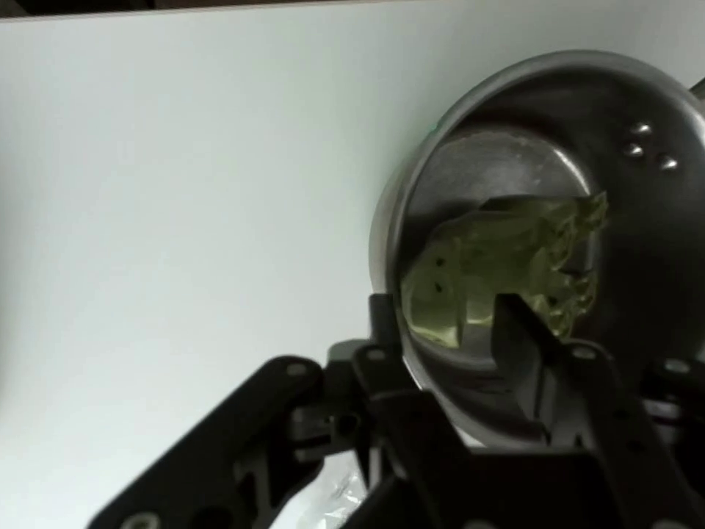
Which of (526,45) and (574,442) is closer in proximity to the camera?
(574,442)

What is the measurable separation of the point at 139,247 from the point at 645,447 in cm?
21.2

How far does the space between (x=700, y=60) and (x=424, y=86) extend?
0.156 metres

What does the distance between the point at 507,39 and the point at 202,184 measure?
0.164m

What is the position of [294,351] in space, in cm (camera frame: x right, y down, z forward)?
(-2.8, 4.2, 26.0)

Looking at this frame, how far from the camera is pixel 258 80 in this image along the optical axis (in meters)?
0.244

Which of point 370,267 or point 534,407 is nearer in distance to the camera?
point 534,407

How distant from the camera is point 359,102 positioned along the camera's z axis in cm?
25.4

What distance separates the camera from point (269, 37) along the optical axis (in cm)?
24.3

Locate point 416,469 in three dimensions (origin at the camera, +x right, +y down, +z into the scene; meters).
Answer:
(0.010, 0.031, 0.082)

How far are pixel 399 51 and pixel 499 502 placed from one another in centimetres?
22.4

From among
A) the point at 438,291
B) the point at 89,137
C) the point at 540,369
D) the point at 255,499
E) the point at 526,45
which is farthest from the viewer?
the point at 526,45

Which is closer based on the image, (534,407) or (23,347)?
(534,407)

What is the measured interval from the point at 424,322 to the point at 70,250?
0.158 m

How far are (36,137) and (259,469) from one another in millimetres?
197

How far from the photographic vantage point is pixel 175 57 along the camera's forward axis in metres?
0.236

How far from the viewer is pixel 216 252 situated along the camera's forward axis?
248 mm

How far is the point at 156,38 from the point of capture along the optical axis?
0.233m

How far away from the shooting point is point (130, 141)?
0.235 meters

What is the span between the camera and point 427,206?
0.261 m

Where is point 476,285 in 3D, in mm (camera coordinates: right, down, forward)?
(43, 7, 187)

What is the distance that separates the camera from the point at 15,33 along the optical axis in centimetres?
22.2

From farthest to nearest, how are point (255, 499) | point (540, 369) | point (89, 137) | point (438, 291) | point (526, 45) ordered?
point (526, 45) > point (89, 137) > point (438, 291) > point (540, 369) > point (255, 499)
